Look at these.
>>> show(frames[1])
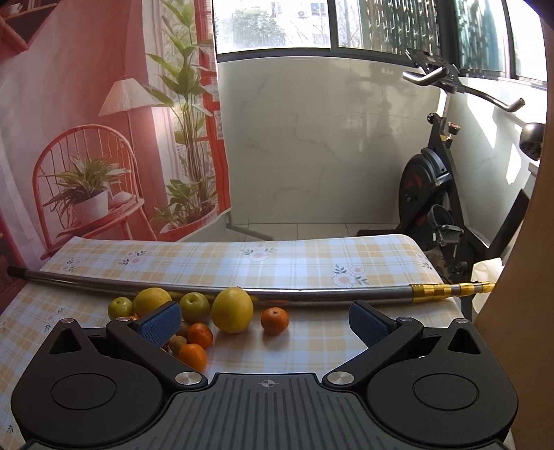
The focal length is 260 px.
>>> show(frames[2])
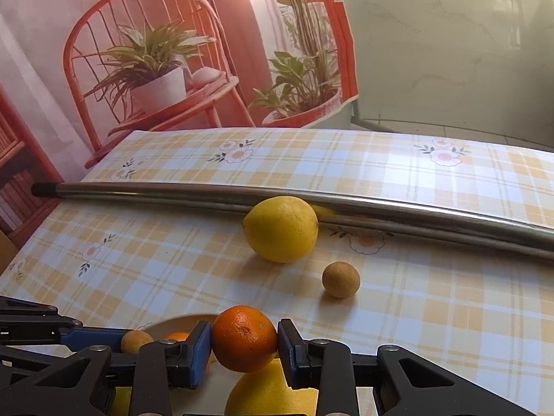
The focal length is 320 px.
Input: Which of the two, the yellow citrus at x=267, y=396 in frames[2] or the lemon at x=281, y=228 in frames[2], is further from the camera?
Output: It would be the lemon.
